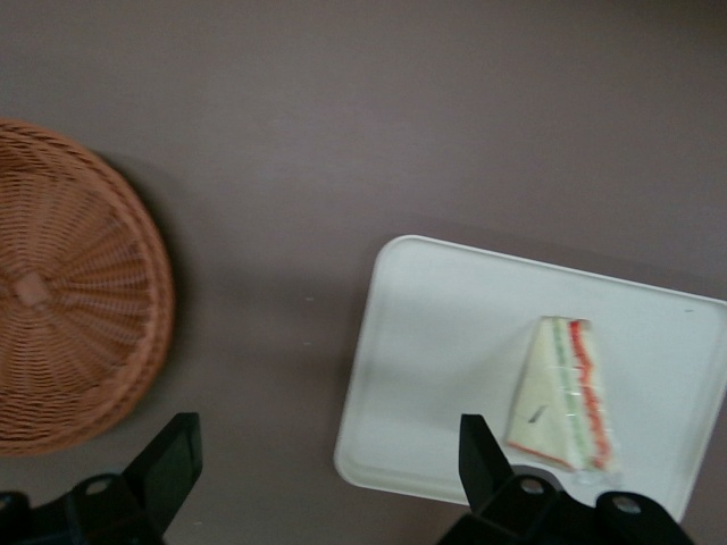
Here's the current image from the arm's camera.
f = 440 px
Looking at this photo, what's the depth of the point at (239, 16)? It's roughly 39.6 centimetres from the lens.
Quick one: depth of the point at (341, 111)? The depth is 40.9 centimetres.
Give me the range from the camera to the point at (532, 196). 42.4 centimetres, roughly.
